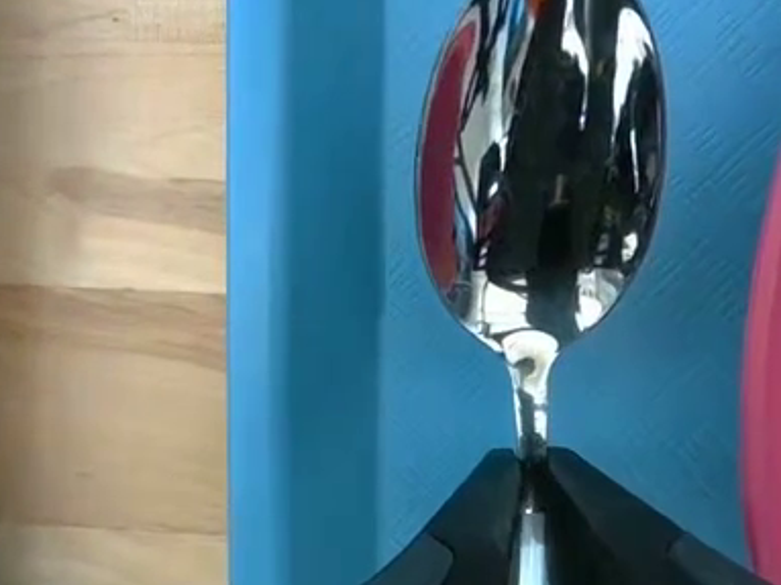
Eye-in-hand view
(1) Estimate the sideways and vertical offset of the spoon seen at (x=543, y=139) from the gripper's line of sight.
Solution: right: 0.1 cm, up: 5.4 cm
